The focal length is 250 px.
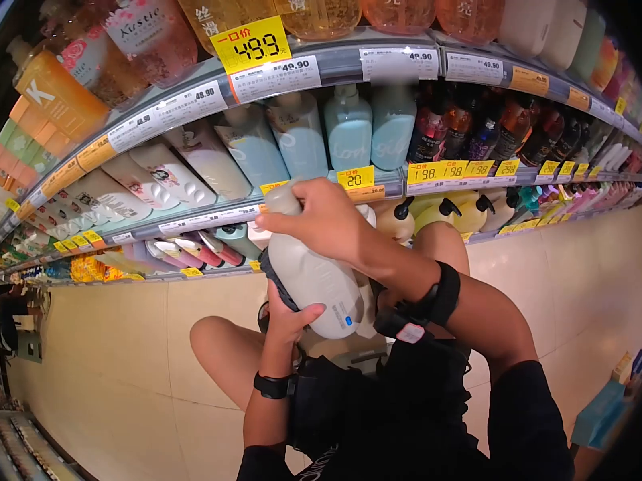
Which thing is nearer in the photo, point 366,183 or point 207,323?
point 207,323

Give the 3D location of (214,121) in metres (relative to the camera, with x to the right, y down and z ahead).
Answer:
(-0.161, -0.187, 0.326)

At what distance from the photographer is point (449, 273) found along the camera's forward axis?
0.216m

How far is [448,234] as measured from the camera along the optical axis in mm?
408

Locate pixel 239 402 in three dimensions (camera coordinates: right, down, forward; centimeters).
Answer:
(-14.4, 30.6, 37.1)

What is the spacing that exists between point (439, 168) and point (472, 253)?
0.699 meters

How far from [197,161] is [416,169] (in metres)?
0.399

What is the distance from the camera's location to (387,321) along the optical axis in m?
0.245

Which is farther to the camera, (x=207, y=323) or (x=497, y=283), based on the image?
(x=497, y=283)

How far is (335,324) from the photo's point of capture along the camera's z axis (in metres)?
0.318

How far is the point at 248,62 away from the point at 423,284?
0.903 feet

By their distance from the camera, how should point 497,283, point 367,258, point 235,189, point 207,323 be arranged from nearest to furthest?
point 367,258 → point 207,323 → point 235,189 → point 497,283

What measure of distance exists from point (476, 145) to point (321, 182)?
0.359 metres

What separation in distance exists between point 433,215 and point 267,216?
1.709ft

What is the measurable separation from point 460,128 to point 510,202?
33.4 centimetres

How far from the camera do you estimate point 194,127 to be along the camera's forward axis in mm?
293

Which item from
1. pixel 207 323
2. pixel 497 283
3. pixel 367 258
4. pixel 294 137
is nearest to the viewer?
pixel 367 258

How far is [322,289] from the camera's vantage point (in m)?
0.283

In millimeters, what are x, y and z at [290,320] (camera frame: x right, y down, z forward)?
(-37, 102, 301)

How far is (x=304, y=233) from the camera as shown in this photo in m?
0.226

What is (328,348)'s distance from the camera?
0.842 meters

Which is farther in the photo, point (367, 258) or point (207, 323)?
point (207, 323)

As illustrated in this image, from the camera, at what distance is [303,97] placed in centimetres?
31.4
